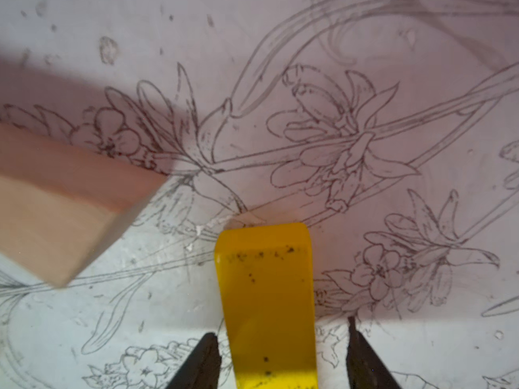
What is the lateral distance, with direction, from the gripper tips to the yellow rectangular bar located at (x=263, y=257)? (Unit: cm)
Around 0.7 centimetres left.
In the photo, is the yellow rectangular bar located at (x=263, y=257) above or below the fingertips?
In the photo, the yellow rectangular bar located at (x=263, y=257) is above the fingertips.
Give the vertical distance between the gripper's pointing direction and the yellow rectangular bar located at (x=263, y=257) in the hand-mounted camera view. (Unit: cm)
3.5 centimetres up.
